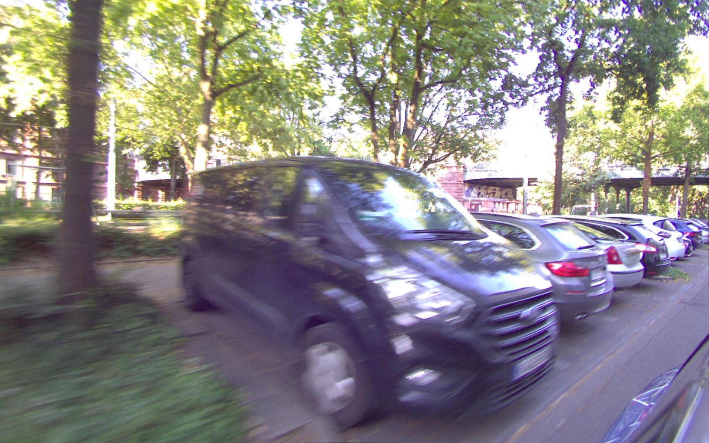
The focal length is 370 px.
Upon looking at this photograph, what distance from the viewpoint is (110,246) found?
27.9 feet

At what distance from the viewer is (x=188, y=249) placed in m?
4.98

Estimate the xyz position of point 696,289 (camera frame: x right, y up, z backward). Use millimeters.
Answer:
(7391, -1488, -7803)

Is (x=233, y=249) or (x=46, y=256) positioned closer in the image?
(x=233, y=249)

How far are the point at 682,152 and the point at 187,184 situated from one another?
24.7m

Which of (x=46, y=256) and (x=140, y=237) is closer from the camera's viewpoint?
(x=46, y=256)

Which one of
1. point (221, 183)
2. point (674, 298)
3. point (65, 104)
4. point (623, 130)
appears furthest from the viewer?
point (623, 130)

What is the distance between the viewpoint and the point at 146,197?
925 cm

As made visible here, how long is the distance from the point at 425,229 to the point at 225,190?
2485 mm

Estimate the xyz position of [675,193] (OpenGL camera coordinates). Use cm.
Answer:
(5524, 393, -6219)

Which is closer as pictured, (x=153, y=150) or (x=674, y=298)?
(x=674, y=298)

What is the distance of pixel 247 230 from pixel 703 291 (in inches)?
367

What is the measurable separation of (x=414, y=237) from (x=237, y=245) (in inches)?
80.7

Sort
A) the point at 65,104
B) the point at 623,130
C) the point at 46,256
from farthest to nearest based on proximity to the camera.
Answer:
the point at 623,130 > the point at 46,256 > the point at 65,104

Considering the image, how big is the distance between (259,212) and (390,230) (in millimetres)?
1434

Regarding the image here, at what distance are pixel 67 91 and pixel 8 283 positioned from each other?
1.78m

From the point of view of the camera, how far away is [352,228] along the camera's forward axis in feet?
8.41

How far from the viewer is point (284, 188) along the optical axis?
3.54m

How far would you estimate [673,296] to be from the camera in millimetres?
7011

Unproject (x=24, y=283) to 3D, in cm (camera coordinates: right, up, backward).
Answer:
(-325, -64, -366)

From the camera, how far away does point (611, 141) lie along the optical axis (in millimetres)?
19835

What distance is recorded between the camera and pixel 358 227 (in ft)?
8.41

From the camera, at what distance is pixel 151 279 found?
21.4 feet
